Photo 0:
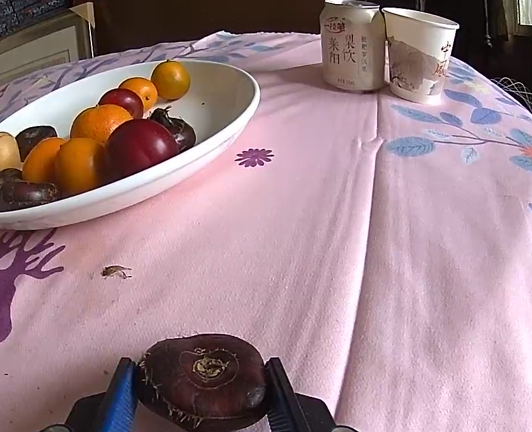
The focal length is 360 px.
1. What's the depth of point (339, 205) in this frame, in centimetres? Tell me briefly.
It's 20.2 cm away.
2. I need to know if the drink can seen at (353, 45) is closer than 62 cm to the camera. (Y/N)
Y
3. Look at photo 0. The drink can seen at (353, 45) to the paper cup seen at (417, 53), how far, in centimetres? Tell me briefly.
I get 6.1 cm.
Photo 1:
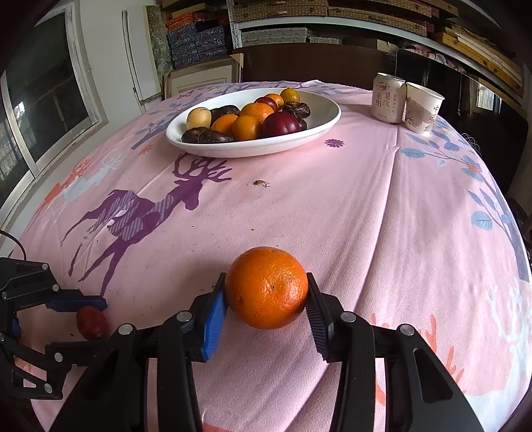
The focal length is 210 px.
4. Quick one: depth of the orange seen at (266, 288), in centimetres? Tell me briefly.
It's 9.3 cm away.
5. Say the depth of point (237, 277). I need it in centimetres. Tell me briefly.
It's about 9.9 cm away.
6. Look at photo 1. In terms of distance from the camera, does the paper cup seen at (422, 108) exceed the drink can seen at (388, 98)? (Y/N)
N
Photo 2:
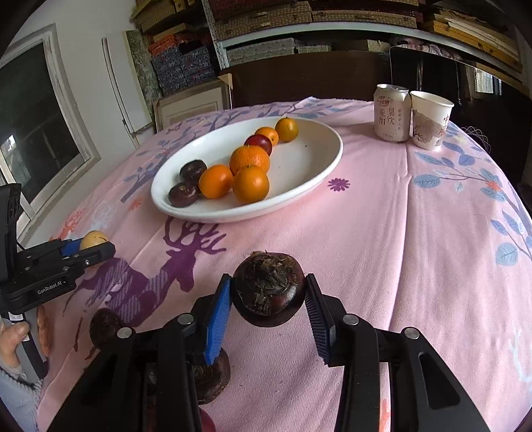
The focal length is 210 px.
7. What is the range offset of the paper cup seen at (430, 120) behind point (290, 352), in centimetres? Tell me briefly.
Roughly 9.8 cm.
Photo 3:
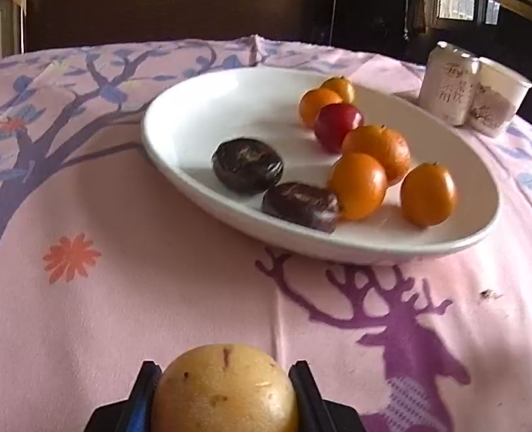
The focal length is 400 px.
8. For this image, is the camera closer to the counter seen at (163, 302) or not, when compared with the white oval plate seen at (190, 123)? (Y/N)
Y
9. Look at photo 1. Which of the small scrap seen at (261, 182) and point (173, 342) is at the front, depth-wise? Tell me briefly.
The closer one is point (173, 342).
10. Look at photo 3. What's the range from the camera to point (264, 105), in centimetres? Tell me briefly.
About 34.7 cm from the camera.
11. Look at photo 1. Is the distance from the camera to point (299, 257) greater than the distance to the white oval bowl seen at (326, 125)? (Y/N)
N
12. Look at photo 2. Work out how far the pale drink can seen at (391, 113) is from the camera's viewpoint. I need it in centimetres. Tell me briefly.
Close to 25.7 cm.
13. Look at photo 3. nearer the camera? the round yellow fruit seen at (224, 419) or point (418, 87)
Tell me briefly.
The round yellow fruit seen at (224, 419) is in front.
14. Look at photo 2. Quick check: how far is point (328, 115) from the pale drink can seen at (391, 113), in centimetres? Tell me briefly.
About 16.4 cm.
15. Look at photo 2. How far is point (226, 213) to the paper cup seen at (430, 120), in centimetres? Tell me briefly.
That's roughly 30.8 cm.
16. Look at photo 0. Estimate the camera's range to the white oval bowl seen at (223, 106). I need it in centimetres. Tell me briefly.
29.2 cm or so.
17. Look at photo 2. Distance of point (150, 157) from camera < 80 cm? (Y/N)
Y
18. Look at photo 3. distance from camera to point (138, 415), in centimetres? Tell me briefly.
Roughly 8.2 cm.
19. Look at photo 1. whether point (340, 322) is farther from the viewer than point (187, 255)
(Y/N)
N
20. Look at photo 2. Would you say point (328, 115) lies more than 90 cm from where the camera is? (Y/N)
N
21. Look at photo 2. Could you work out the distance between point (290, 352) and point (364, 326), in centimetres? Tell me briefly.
My estimate is 7.3 cm.
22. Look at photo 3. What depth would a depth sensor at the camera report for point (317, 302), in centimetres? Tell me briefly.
The depth is 19.1 cm.
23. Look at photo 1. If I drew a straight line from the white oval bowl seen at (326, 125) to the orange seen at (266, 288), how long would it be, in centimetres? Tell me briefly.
Straight line: 18.9 cm.
